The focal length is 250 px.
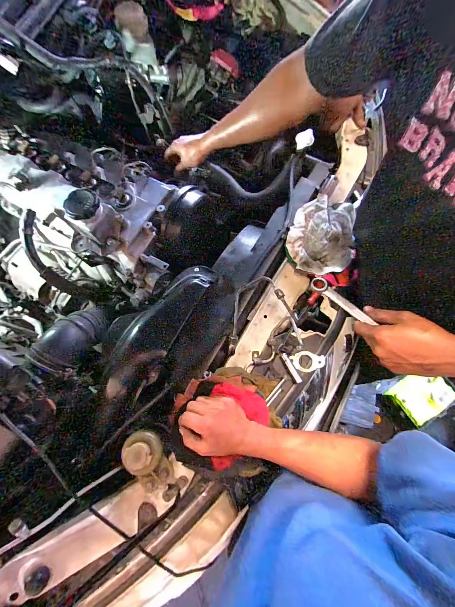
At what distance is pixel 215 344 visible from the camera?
495mm

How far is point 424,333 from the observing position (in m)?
0.34

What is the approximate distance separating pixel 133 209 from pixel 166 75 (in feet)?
1.59

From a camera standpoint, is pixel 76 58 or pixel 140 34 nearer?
pixel 76 58

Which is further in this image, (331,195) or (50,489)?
(331,195)

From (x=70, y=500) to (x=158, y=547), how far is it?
0.17 m

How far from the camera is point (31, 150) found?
0.64 m

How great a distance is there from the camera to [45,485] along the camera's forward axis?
1.455 ft

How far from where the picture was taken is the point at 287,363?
528 millimetres

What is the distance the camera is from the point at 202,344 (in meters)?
0.49

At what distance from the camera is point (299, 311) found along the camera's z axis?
0.57 metres

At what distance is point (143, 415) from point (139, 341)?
0.14 m

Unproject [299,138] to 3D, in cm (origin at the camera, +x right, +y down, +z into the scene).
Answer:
(17.3, -39.2, 60.5)

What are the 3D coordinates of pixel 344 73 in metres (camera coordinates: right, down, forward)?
(0.171, -0.336, 0.372)

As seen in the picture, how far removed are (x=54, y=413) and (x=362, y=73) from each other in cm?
72.0

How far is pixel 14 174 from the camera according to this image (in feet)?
1.81

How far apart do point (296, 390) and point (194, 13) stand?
99.0 centimetres

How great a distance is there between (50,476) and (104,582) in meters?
0.20

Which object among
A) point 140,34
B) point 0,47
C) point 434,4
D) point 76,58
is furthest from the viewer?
point 140,34

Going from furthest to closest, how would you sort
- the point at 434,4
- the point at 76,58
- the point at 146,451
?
the point at 76,58 > the point at 146,451 > the point at 434,4

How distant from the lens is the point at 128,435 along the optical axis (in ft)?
1.55

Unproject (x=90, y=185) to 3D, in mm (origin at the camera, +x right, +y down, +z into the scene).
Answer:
(-320, -276, 595)

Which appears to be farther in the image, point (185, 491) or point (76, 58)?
point (76, 58)
